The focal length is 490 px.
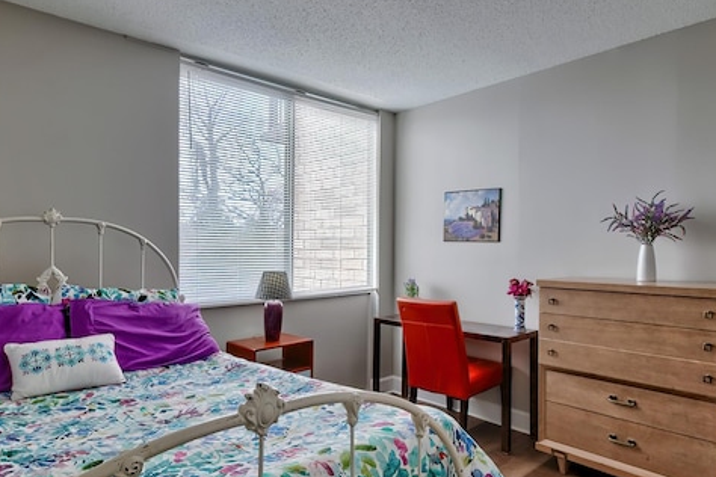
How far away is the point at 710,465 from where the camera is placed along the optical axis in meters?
2.24

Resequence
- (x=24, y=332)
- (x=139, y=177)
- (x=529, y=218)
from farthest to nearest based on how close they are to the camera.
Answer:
(x=529, y=218) > (x=139, y=177) > (x=24, y=332)

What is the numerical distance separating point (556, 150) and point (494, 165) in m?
0.46

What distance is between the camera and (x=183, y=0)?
7.63 feet

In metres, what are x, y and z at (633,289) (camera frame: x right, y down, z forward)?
(1.34, 0.24, 2.43)

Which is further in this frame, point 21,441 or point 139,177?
point 139,177

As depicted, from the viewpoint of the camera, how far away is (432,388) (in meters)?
3.14

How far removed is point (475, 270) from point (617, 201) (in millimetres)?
1102

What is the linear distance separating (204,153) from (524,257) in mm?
2260

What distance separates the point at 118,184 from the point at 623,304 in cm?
273

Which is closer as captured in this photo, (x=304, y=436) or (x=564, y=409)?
(x=304, y=436)

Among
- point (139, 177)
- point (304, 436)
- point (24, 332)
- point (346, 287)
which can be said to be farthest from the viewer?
point (346, 287)

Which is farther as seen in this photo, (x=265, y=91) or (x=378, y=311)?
(x=378, y=311)

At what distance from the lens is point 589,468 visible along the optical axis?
273 cm

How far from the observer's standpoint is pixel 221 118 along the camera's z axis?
10.5 ft

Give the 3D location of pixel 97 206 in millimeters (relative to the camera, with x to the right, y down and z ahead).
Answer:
(-1414, -177, 2630)

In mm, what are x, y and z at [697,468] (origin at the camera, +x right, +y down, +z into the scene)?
(1526, 1037, 2277)

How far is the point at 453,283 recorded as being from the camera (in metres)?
3.85

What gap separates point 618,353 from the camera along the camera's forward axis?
98.5 inches

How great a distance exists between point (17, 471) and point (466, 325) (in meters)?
2.83

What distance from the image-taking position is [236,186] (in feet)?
10.8

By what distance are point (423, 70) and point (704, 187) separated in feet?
5.74

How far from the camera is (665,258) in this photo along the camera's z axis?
2787 mm
